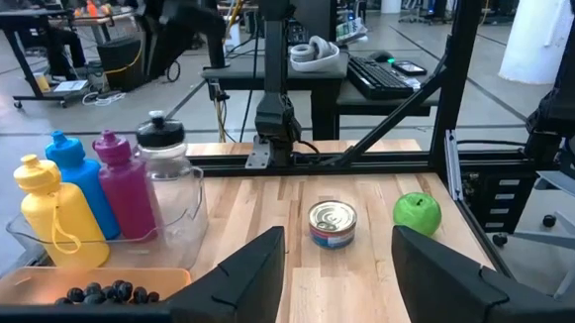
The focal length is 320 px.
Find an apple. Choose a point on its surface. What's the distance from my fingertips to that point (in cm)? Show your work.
Where the fingertips would meet: pixel (341, 237), depth ~ 11.0 cm
Apple: pixel (418, 208), depth ~ 52.6 cm
Forward = object depth - fingertip depth = 52.6 - 11.0 = 41.6 cm
Right of the fingertips ~ 16.5 cm
Down from the fingertips ~ 2.6 cm
Distance = sqrt(forward**2 + right**2 + down**2) = sqrt(41.6**2 + 16.5**2 + 2.6**2) = 44.8 cm
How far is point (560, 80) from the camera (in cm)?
64.5
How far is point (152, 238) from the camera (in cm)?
57.4
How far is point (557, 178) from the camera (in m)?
1.312
